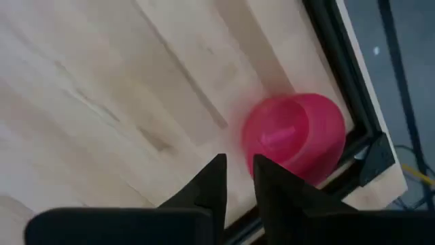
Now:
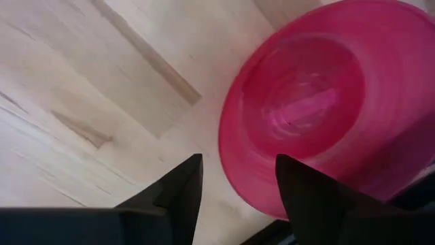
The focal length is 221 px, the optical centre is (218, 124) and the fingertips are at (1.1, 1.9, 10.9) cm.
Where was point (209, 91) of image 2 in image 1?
[232, 123]
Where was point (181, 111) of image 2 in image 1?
[215, 132]
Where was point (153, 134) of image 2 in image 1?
[195, 144]
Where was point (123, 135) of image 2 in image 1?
[177, 145]
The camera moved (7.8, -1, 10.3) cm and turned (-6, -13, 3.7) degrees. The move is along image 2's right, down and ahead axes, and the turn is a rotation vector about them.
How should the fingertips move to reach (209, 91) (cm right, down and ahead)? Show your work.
Same point in image 1: (232, 123)
Lens distortion: small
Without the rotation = (232, 123) rotated by (6, 13, -3.7) degrees = (283, 97)
Disparity in x = 283 - 209 = 74 px
Pixels from centre = 283 - 218 = 65 px
Depth = (focal length * move right - pixels from centre * move ahead) / disparity = (221 * 7.8 - 65 * 10.3) / 74 = (1723.8 - 669.5) / 74 = 1054.3 / 74 = 14.2 cm
Right of the camera = (x - centre x) * depth / focal length = (209 - 218) * 14.2 / 221 = -0.6 cm
Down from the camera = (y - centre y) * depth / focal length = (91 - 124) * 14.2 / 221 = -2.1 cm
Offset = (right, down, depth) - fingertips = (-0.6, -2.1, 14.2) - (1.1, 1.9, 10.9) = (-1.7, -4.0, 3.3) cm
Is that point where the fingertips would close? no
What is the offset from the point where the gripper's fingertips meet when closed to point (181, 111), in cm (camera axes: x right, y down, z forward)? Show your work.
Same point in image 1: (215, 132)
Lens distortion: small
Without the rotation = (215, 132) rotated by (6, 13, -3.7) degrees = (266, 107)
Disparity in x = 266 - 181 = 85 px
Pixels from centre = 266 - 218 = 48 px
Depth = (focal length * move right - pixels from centre * move ahead) / disparity = (221 * 7.8 - 48 * 10.3) / 85 = (1723.8 - 494.4) / 85 = 1229.4 / 85 = 14.5 cm
Right of the camera = (x - centre x) * depth / focal length = (181 - 218) * 14.5 / 221 = -2.4 cm
Down from the camera = (y - centre y) * depth / focal length = (111 - 124) * 14.5 / 221 = -0.9 cm
Offset = (right, down, depth) - fingertips = (-2.4, -0.9, 14.5) - (1.1, 1.9, 10.9) = (-3.5, -2.8, 3.6) cm
Is that point where the fingertips would close? no
